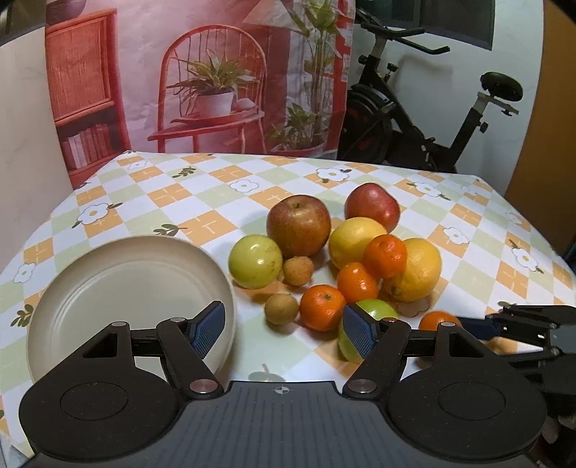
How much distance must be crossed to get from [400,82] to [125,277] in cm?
165.0

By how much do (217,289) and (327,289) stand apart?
0.305 ft

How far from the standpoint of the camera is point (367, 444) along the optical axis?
0.129 ft

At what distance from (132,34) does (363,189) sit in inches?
29.67

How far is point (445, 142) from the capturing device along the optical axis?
3.967 ft

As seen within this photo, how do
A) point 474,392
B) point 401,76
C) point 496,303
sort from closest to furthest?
1. point 474,392
2. point 496,303
3. point 401,76

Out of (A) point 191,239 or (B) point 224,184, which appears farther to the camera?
(B) point 224,184

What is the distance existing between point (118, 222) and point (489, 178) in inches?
62.07

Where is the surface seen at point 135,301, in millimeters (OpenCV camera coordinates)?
(-134, 53, 216)

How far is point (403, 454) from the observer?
0.035 m

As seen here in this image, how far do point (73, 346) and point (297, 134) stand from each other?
45.55 inches

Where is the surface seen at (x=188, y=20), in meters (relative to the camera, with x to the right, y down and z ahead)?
(-0.283, -0.673, 0.568)

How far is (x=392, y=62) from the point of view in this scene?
1232 millimetres

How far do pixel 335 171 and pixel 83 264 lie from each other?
0.413 m

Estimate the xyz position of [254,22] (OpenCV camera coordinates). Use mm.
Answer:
(-97, -768, 702)

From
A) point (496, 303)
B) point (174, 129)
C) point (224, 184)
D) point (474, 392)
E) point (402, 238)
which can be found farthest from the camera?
point (174, 129)

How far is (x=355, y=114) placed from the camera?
128.4 centimetres

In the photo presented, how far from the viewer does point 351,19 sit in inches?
36.22

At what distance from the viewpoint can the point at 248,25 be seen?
69.7cm

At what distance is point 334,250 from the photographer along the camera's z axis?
0.815ft

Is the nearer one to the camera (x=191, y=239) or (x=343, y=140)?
(x=191, y=239)

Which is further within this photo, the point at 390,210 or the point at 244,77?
the point at 244,77

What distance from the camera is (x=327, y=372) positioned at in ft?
0.603
